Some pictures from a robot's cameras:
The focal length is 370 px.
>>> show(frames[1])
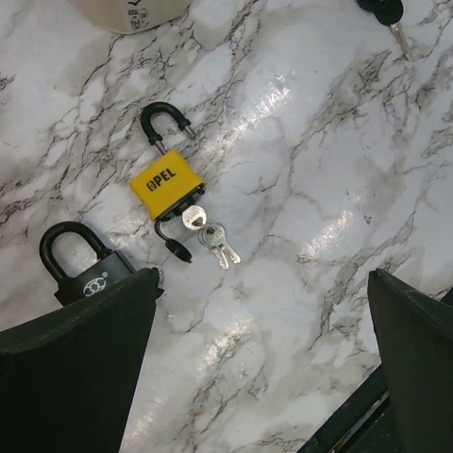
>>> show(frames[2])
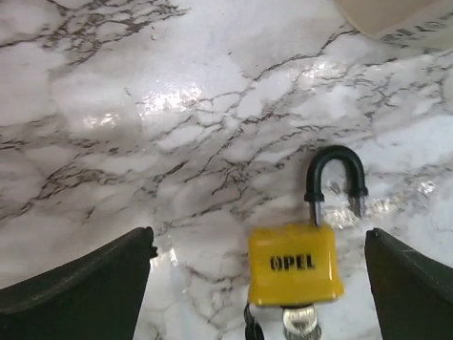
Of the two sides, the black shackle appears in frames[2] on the right.
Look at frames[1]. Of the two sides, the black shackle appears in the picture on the left.
